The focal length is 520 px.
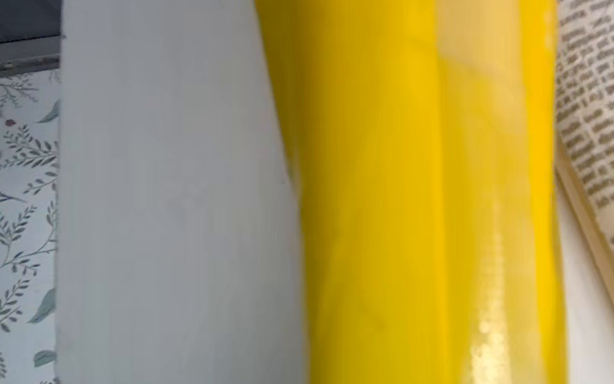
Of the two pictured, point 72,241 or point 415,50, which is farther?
point 72,241

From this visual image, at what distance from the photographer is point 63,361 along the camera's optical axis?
140 millimetres

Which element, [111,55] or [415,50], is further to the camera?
[111,55]

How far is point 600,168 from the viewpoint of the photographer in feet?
0.34

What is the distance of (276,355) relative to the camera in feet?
0.43

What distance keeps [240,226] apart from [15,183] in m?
0.47

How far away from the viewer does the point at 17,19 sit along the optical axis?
577 mm

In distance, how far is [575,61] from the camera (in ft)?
0.35

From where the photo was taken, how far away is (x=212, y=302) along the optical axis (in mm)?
138

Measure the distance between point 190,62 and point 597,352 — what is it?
0.13 metres

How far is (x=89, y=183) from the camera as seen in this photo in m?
0.15

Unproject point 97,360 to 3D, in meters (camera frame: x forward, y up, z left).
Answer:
(0.139, -0.035, 0.045)

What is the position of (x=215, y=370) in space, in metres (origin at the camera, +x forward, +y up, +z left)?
(0.134, -0.038, 0.019)

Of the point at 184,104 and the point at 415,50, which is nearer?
the point at 415,50

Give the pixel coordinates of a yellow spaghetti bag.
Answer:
(396,147)

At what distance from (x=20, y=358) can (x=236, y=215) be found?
43.5 cm

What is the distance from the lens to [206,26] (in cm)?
15.7

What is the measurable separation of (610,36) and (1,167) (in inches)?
21.99
